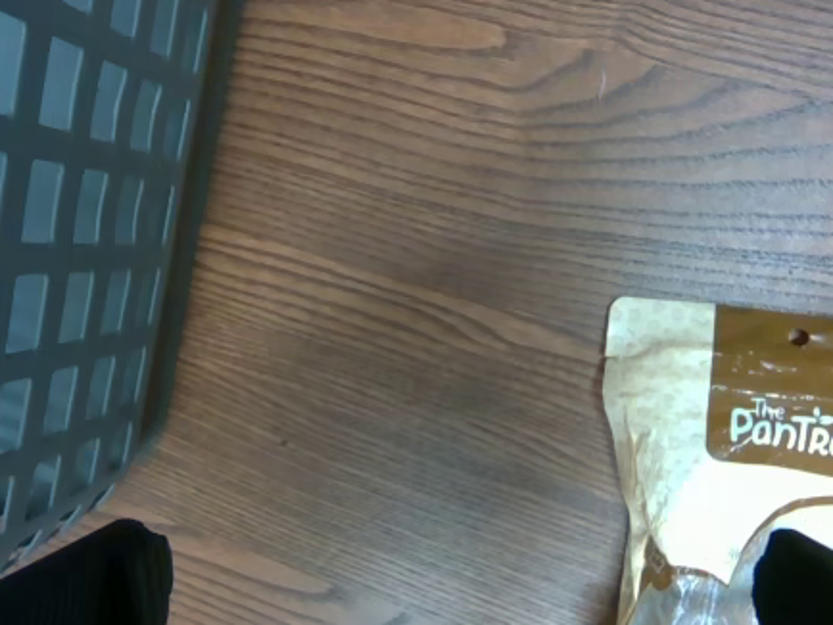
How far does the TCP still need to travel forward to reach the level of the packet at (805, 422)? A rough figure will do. 5 inches more.
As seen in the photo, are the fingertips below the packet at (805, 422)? Yes.
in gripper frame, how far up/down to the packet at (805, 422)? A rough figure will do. Move 3 inches down.
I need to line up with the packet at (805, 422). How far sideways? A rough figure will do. Looks like 5 inches right.
